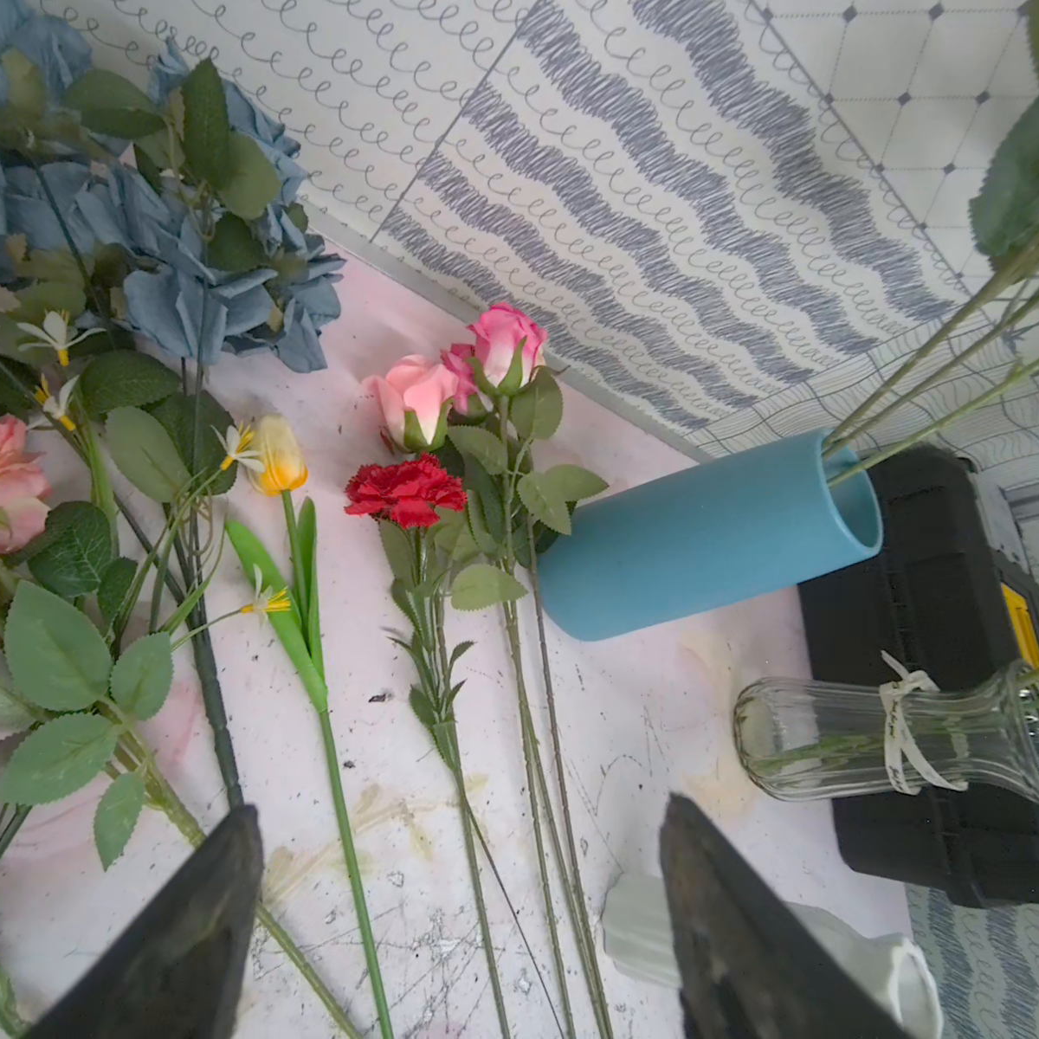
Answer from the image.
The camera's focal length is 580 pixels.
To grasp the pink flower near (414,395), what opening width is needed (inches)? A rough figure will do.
2 in.
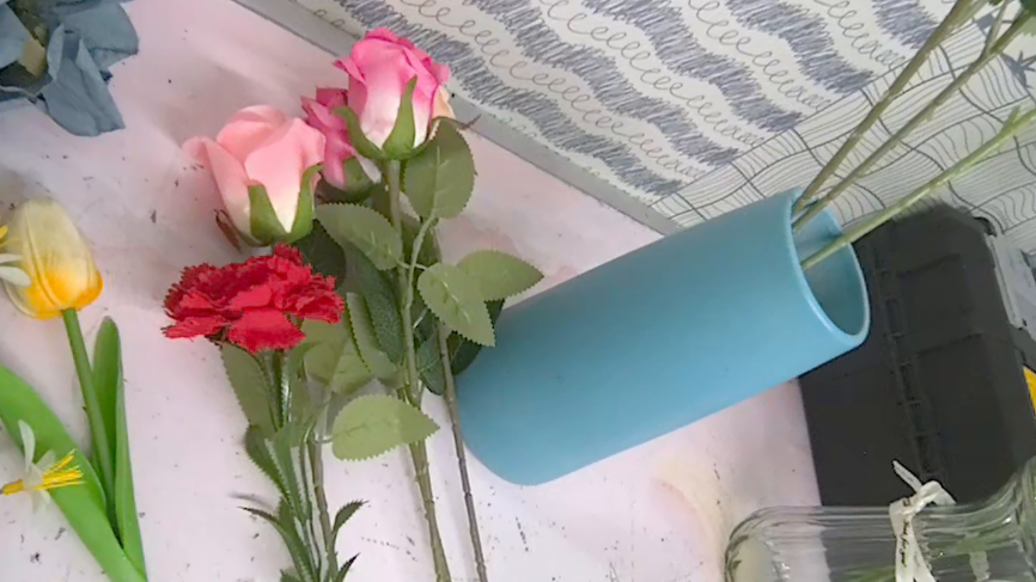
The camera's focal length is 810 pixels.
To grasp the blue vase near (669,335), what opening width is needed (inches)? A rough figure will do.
3 in.
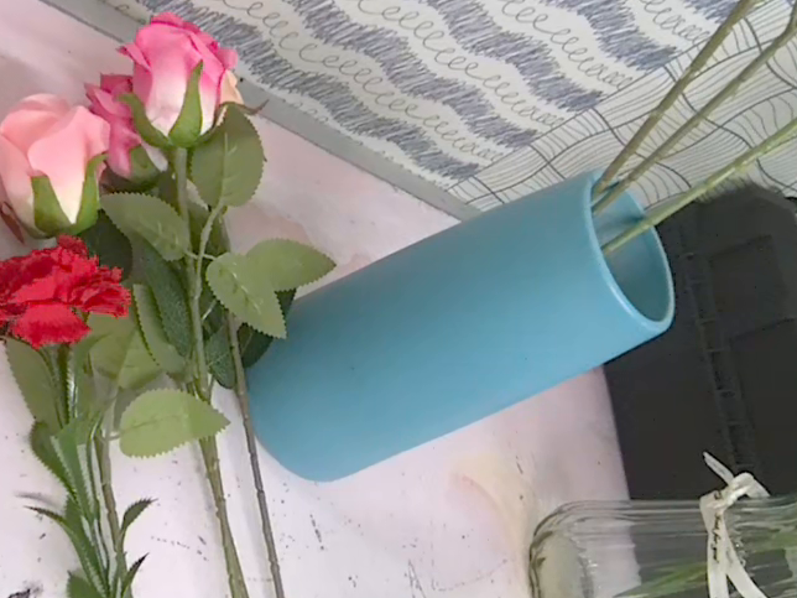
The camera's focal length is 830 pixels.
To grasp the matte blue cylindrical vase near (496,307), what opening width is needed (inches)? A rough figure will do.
3 in.
